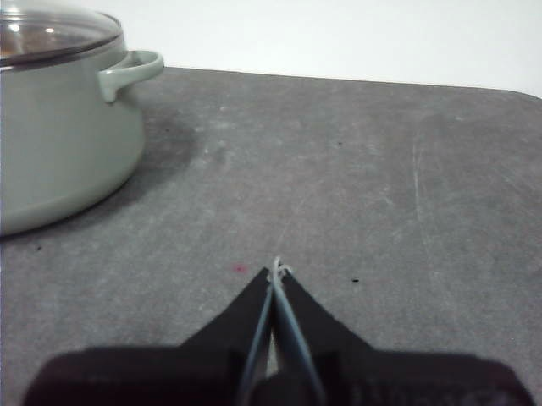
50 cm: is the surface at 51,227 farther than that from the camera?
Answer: No.
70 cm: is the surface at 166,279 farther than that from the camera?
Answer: No.
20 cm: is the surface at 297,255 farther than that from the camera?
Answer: Yes.
